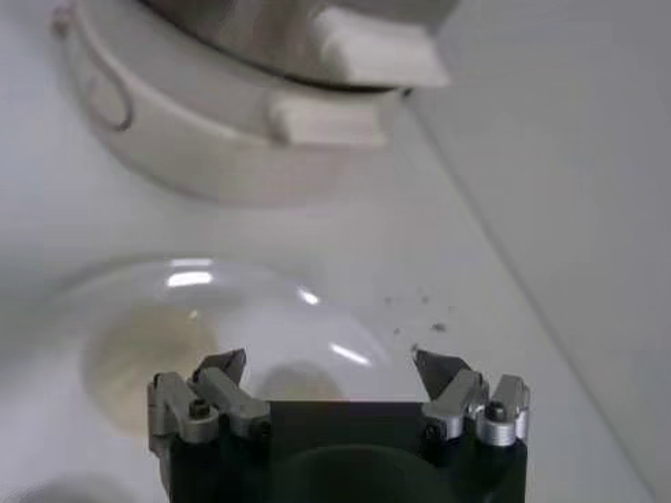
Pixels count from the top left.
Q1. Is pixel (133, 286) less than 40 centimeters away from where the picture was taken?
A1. Yes

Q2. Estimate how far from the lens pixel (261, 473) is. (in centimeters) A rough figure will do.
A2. 13 centimeters

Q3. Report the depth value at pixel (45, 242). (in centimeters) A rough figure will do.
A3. 30 centimeters

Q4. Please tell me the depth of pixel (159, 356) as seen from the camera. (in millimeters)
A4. 282 millimeters

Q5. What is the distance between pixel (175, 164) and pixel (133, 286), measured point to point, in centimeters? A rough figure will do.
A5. 11 centimeters

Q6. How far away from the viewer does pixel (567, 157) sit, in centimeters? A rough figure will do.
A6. 48 centimeters

